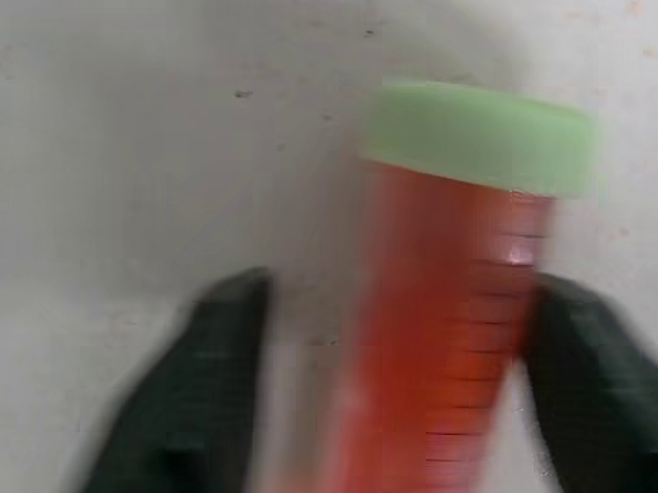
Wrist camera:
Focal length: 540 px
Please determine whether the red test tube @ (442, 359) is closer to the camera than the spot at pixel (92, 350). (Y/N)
Y
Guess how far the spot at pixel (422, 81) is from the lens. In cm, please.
About 9.3 centimeters from the camera.
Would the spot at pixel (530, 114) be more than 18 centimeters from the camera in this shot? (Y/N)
N
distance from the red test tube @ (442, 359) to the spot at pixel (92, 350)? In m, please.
Best guess: 0.071 meters.
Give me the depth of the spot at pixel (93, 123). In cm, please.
Close to 9.6 centimeters.
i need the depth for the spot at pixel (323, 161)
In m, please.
Roughly 0.096 meters.
